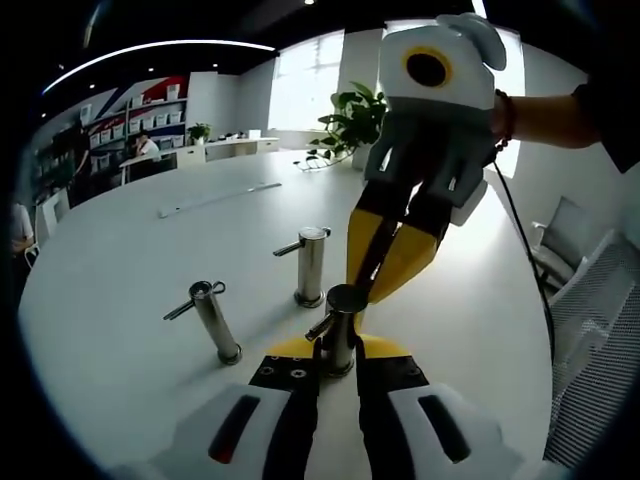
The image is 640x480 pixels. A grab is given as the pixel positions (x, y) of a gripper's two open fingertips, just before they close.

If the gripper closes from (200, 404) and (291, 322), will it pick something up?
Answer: No

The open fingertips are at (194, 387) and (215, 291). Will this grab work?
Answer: Yes

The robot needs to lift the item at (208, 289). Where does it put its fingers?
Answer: [[167, 368], [247, 297]]

